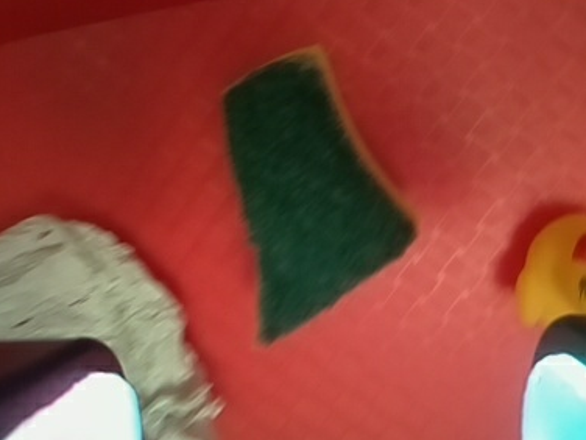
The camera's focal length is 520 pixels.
When the spot at pixel (568, 278) and the spot at pixel (112, 145) are compared by camera distance, the farther is the spot at pixel (112, 145).
Seen from the camera, the spot at pixel (178, 258) lies at a depth of 14.7 centimeters.
The spot at pixel (178, 258) and the spot at pixel (75, 81) sit about 5.6 centimeters from each other.
The spot at pixel (354, 426) has a depth from the camera of 15.5 centimeters.
